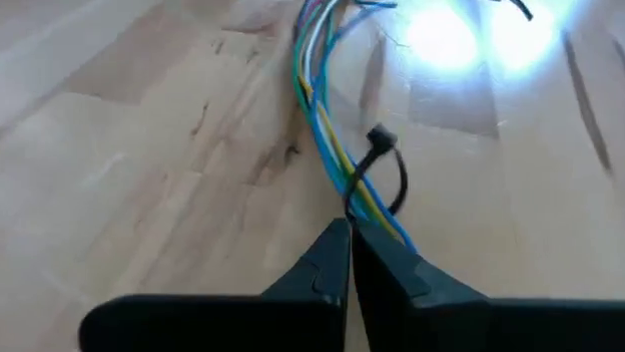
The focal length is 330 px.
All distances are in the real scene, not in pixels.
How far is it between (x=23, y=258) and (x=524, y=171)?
0.663ft

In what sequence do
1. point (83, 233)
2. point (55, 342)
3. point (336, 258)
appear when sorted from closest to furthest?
point (336, 258) → point (55, 342) → point (83, 233)

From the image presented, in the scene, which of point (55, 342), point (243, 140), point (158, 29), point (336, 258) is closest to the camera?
point (336, 258)

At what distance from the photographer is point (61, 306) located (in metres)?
0.106

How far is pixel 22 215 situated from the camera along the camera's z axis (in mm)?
125

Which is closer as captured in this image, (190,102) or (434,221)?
(434,221)

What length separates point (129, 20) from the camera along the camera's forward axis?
0.219m

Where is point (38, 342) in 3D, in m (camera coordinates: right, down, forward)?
(-0.086, 0.052, 0.100)

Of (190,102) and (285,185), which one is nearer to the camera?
(285,185)

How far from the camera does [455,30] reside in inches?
8.75

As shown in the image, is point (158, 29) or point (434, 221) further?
point (158, 29)

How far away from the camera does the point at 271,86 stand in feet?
0.586

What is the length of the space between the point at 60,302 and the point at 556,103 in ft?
0.788

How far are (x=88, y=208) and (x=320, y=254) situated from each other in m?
0.104

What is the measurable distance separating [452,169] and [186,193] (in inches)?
4.48

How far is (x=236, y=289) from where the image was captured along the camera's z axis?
11.1 centimetres

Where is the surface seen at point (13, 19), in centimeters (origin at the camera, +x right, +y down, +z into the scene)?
(-19.7, -10.3, 21.3)

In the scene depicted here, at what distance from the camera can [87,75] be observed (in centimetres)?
17.8

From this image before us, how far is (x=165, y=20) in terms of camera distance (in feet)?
0.724

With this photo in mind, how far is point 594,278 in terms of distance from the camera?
0.369 ft

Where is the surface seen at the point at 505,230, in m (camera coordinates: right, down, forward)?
(0.074, 0.021, 0.124)

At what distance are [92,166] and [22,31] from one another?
0.140m

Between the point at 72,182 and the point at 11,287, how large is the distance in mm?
44
